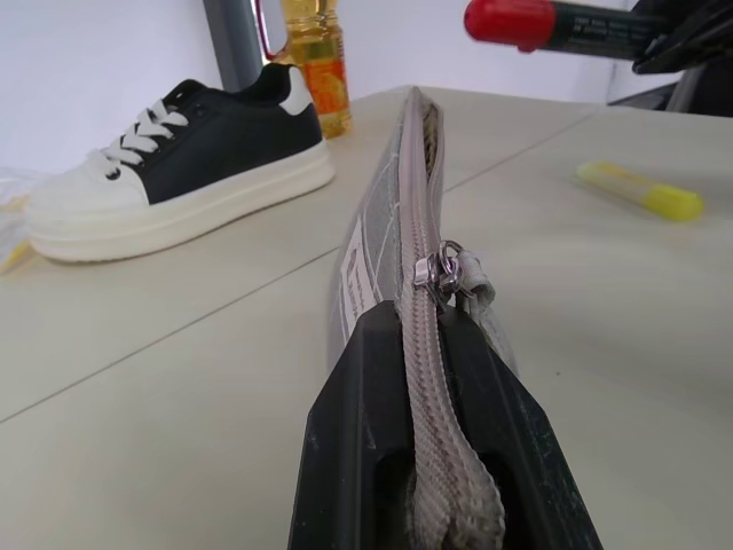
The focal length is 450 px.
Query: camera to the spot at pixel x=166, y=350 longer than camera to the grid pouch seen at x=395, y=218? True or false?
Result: True.
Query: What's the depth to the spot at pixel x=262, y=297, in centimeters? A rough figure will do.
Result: ~29 cm.
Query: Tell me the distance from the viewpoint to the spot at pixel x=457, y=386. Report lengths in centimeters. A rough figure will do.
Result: ~6 cm.
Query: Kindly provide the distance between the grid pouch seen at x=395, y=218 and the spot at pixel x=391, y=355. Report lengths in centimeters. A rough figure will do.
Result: ~5 cm.
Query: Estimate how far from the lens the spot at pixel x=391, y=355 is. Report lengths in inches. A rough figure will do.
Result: ~3 in.
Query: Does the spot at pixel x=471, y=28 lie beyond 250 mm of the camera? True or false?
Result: False.
